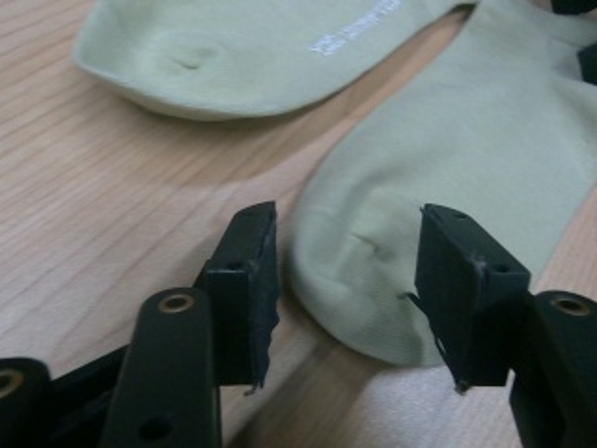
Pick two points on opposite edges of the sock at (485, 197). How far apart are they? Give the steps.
Real span ≈ 7.5 cm
Endpoints: (388, 100), (547, 259)
Apparent span = √((547 − 388)² + (259 − 100)²) = 225 px
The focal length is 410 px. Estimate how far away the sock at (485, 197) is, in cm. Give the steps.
Distance = focal length × real span ÷ apparent span = 410 × 7.5 ÷ 225 = 13.7 cm
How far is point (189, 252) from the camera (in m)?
0.108
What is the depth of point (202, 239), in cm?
11.0
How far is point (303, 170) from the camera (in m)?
0.126
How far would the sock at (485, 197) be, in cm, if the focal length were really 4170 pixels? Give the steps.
Distance = focal length × real span ÷ apparent span = 4170 × 7.5 ÷ 225 = 139.0 cm
